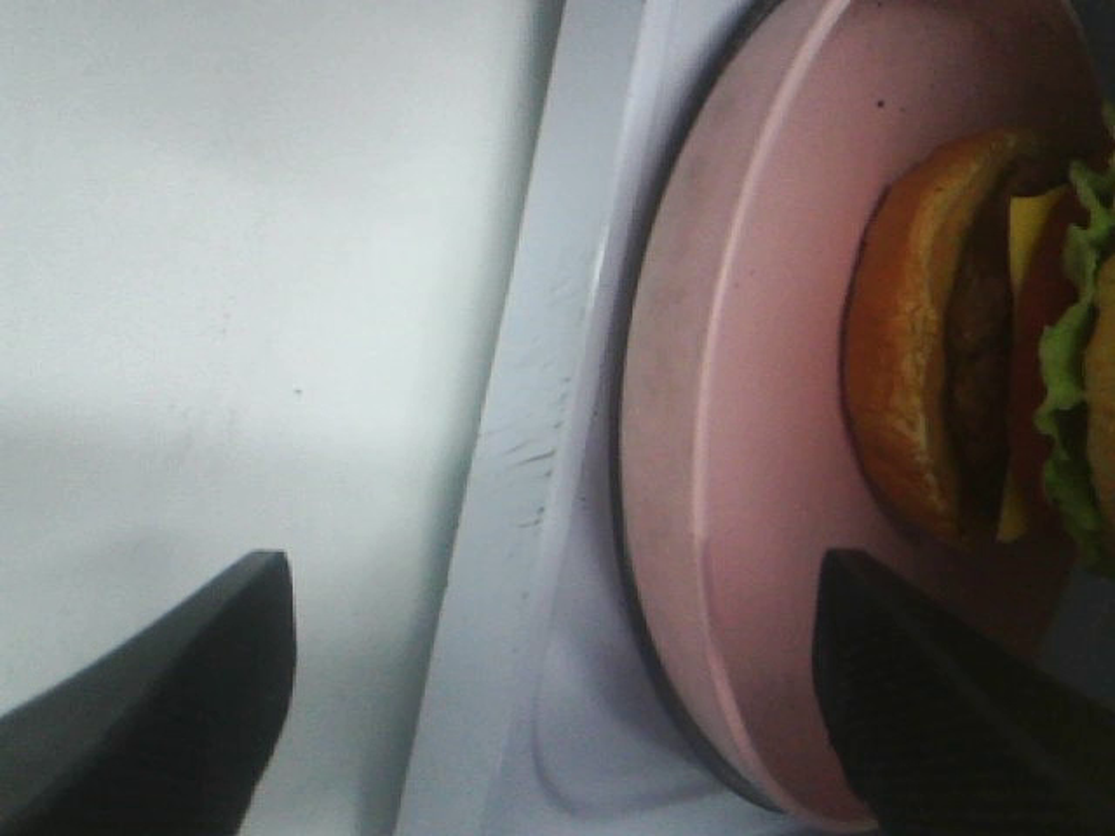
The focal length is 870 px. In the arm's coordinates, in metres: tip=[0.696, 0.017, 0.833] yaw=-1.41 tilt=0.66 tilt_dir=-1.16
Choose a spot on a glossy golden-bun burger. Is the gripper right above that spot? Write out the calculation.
Glossy golden-bun burger: at (950, 331)
Where the gripper would land: (303, 455)
Error right in the picture ≈ 0.140 m
Error up in the picture ≈ 0.024 m
Picture right, in the arm's axes = (cos(yaw), sin(yaw)) = (cos(-1.41), sin(-1.41)) = (0.160, -0.987)
Picture up, in the arm's axes = (-sin(yaw), cos(yaw)) = (0.987, 0.160)
Move = error right · picture right + error up · picture up = 0.140 · (0.160, -0.987) + 0.024 · (0.987, 0.160) = (0.046, -0.134) m
New position = tip + move = (0.696, 0.017) + (0.046, -0.134) = (0.742, -0.117) m
Length of the move = √(0.046² + (-0.134)²) = 0.142 m
Lined up (within 0.02 m)? 0.142 ≥ 0.02, so no
